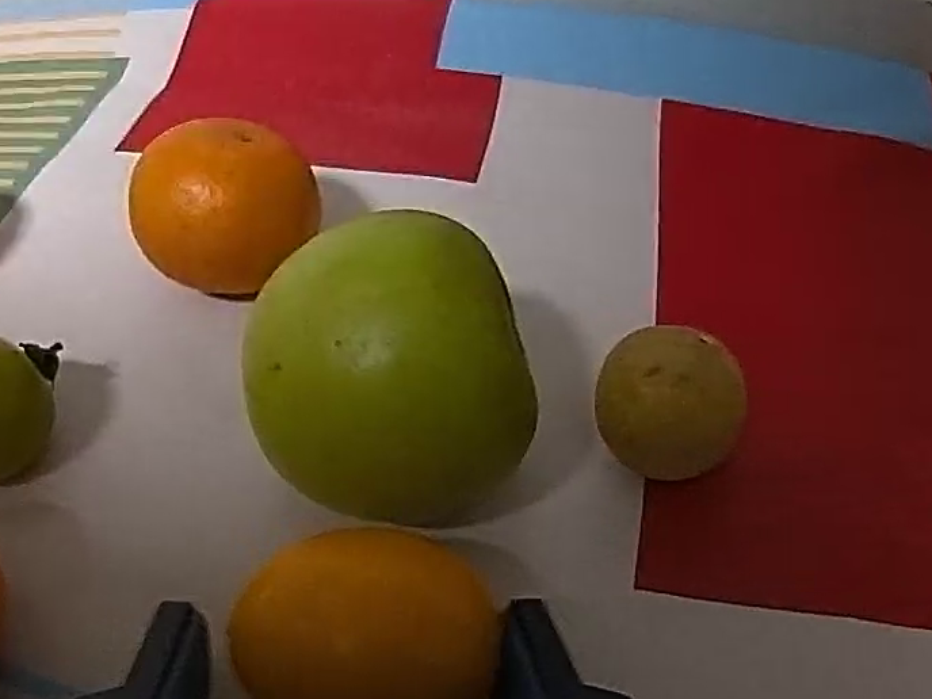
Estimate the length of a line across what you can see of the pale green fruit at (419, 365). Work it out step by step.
Physical size ≈ 4.3 cm
Edges: (248, 412), (520, 338)
Size in pixels = √((520 − 248)² + (412 − 338)²) = 282 px
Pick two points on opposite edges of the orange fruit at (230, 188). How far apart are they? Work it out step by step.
Physical size ≈ 3.8 cm
Edges: (155, 266), (281, 137)
Size in pixels = √((281 − 155)² + (266 − 137)²) = 180 px
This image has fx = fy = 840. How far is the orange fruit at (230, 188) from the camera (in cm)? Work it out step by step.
Depth = focal length × physical size ÷ size in pixels = 840 × 3.8 ÷ 180 = 17.7 cm
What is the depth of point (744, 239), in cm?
18.3
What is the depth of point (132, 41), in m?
0.263
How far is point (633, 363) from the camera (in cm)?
13.5
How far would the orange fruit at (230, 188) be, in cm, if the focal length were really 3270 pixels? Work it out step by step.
Depth = focal length × physical size ÷ size in pixels = 3270 × 3.8 ÷ 180 = 69.0 cm
